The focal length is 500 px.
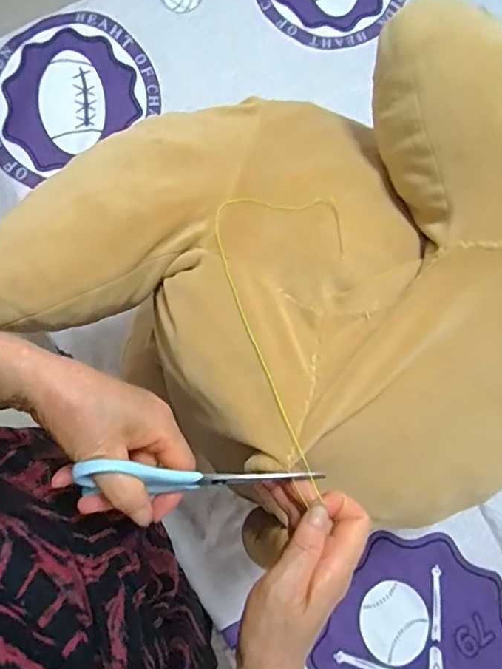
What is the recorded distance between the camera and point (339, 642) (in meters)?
0.738

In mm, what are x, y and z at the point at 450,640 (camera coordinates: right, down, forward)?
(296, 454, 747)

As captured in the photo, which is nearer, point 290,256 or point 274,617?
point 274,617

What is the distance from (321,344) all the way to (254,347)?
0.050 meters

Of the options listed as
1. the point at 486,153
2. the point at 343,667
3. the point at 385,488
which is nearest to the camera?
the point at 486,153

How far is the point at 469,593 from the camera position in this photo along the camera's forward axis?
2.502ft

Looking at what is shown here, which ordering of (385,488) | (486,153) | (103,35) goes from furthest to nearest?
(103,35) > (385,488) > (486,153)

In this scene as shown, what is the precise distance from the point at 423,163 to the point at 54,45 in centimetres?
85.4

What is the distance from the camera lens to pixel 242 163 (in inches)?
16.62

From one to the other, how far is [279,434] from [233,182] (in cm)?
20.8

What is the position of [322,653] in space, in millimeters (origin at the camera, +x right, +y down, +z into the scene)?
(104, 461, 729)

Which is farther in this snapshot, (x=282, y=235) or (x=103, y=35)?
(x=103, y=35)

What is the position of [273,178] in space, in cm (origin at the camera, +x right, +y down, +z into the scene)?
(1.9, -13.1, 42.0)

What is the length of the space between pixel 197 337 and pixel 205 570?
0.493 metres

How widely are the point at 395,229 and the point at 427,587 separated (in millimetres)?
602

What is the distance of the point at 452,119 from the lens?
1.257 feet

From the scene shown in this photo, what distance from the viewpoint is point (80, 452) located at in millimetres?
306

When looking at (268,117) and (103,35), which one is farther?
(103,35)

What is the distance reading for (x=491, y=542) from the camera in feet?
2.526

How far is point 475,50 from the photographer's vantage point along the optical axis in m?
0.376

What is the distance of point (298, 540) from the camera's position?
0.312 meters

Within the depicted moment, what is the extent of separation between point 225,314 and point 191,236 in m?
0.073

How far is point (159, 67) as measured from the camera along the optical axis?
988 mm
